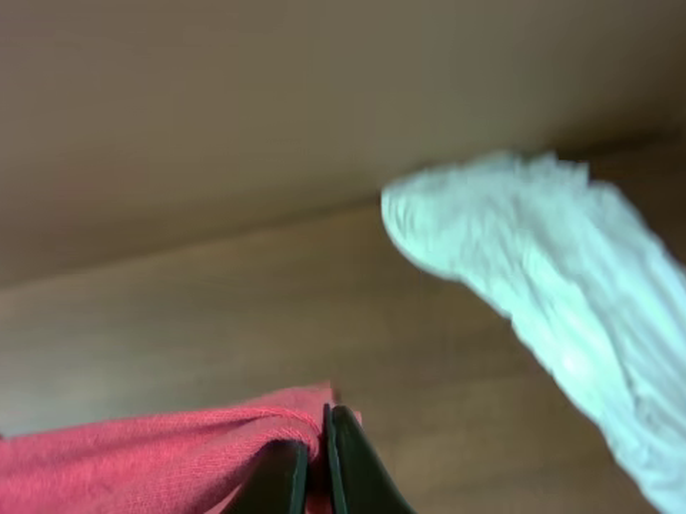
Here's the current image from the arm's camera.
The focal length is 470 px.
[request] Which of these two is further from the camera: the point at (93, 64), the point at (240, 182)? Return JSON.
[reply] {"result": "point at (240, 182)"}
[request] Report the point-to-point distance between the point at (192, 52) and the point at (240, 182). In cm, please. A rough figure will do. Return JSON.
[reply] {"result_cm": 17}
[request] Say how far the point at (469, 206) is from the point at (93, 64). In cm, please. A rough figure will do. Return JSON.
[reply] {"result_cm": 42}
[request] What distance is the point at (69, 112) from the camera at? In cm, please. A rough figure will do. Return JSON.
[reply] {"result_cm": 38}
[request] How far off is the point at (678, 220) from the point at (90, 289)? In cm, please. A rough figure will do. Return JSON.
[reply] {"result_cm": 71}
